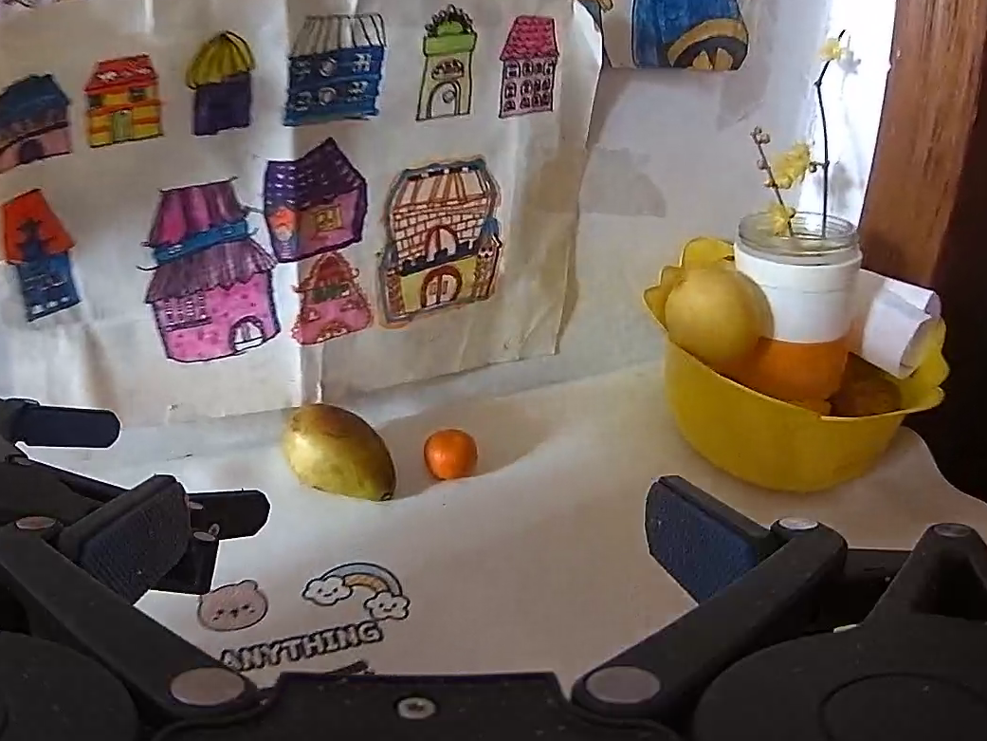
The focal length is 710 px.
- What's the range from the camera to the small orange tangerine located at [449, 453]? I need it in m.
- 0.428 m
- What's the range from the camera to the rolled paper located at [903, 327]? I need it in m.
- 0.368 m
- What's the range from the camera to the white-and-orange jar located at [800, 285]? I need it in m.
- 0.363 m
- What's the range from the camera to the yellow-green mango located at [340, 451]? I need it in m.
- 0.402 m
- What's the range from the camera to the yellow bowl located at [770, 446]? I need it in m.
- 0.369 m
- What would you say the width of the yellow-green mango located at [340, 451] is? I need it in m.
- 0.068 m
